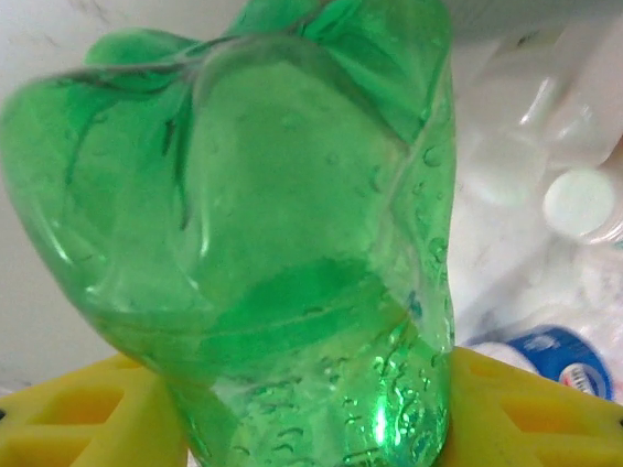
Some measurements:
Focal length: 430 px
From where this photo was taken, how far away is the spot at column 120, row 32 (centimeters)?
13.7cm
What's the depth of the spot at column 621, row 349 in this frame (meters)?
0.342m
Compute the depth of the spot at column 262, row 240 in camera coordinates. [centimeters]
6.3cm
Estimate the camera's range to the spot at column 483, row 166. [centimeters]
19.1cm
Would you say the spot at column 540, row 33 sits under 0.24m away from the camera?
Yes
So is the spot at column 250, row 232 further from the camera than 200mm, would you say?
No
